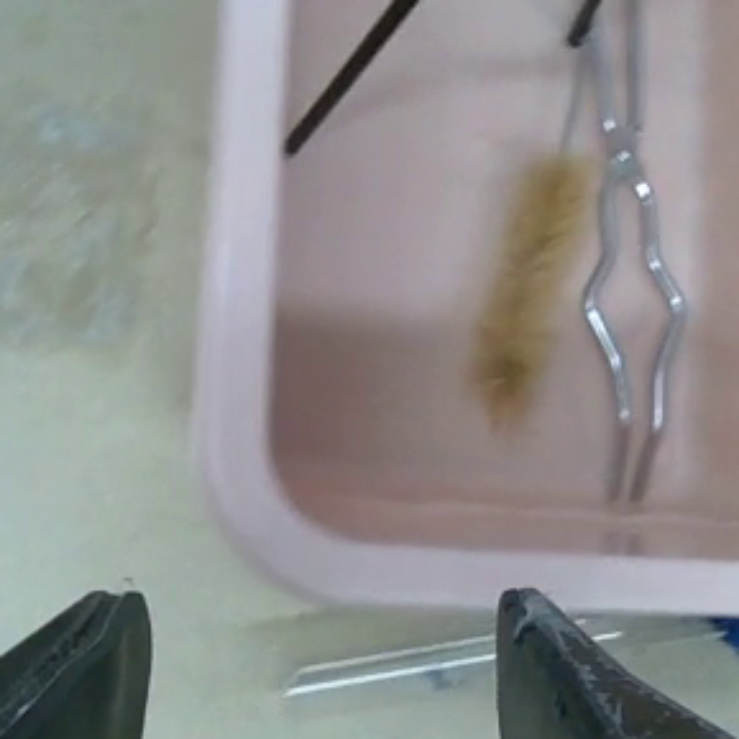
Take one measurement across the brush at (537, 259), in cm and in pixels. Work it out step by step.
True size ≈ 10.0 cm
Endpoints: (491, 429), (567, 153)
Size in pixels = √((567 - 491)² + (429 - 153)²) = 286 px
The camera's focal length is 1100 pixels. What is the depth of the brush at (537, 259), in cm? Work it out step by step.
Distance = focal length × true size / size in pixels = 1100 × 10.0 / 286 = 38.5 cm
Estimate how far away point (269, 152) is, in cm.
20.8
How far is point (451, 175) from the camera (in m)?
0.371
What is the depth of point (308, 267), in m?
0.355
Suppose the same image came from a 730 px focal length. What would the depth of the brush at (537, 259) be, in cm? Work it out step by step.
Distance = focal length × true size / size in pixels = 730 × 10.0 / 286 = 25.5 cm
